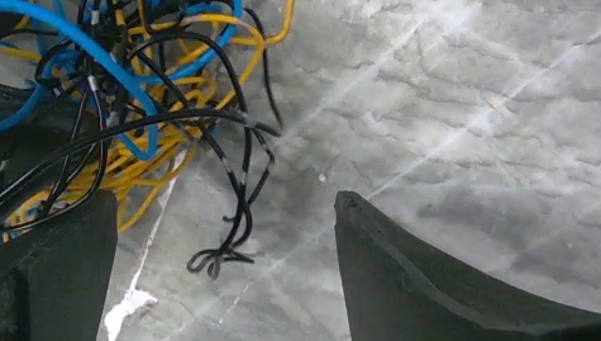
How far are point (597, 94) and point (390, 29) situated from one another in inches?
2.05

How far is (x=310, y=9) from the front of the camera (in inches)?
5.94

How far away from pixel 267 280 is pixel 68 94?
3.36 inches

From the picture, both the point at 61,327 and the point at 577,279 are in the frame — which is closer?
the point at 61,327

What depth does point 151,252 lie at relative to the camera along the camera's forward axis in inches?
7.45

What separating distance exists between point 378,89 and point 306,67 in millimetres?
21

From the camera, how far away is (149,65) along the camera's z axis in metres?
0.148

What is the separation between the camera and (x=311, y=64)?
155 millimetres

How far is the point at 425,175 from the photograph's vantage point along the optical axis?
0.511 feet

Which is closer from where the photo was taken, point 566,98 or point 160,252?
point 566,98

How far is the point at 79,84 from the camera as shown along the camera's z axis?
0.457ft

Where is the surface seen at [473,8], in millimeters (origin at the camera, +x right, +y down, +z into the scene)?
(43, -41, 140)

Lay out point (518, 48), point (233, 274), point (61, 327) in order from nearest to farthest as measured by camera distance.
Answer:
point (61, 327), point (518, 48), point (233, 274)

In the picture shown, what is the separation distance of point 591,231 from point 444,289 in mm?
84

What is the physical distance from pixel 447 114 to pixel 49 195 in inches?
4.33

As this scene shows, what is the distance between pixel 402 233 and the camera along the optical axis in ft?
0.366

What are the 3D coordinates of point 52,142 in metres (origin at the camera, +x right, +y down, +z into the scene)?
(-0.065, -0.007, 0.138)

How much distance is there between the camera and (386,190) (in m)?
0.160

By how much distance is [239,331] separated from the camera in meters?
0.188

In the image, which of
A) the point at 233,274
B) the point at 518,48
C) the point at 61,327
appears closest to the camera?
the point at 61,327

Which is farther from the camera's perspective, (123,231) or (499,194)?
(123,231)

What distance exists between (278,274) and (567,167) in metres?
0.087

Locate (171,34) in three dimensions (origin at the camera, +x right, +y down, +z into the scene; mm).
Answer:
(-37, -38, 150)
